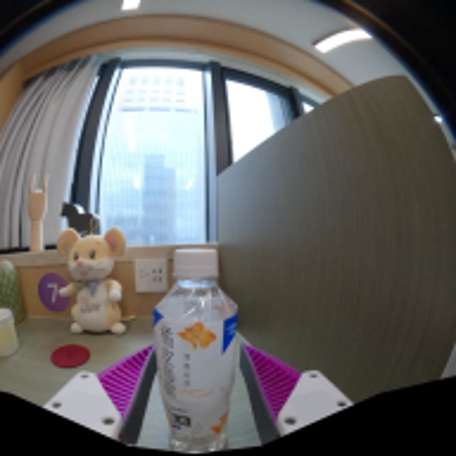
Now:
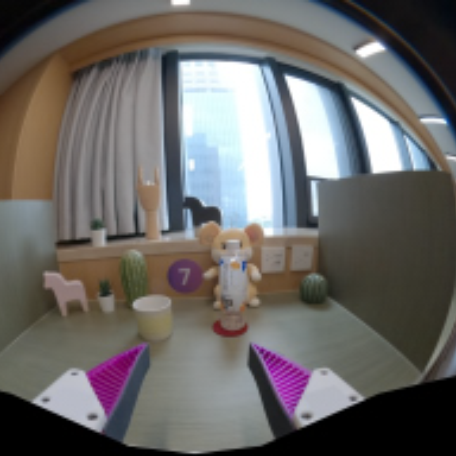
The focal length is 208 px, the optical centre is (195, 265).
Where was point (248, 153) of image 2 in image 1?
[169, 162]
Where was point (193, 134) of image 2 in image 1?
[113, 143]
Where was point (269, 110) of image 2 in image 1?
[201, 117]
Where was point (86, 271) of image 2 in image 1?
out of view
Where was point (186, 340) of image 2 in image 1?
[22, 361]
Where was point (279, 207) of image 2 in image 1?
[200, 221]
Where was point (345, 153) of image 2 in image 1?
hidden
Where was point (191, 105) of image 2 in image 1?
[118, 113]
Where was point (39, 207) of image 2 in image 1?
out of view
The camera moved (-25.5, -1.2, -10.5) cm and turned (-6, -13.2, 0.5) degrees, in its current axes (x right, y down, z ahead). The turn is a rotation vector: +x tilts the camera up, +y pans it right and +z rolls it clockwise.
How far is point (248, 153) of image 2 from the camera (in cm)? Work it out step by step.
Match in image 1: (169, 162)
Lens distortion: too large to triangulate
Depth ≈ 120.9 cm
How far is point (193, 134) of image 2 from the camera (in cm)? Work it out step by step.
Match in image 1: (113, 143)
Lens distortion: too large to triangulate
Depth ≈ 115.9 cm
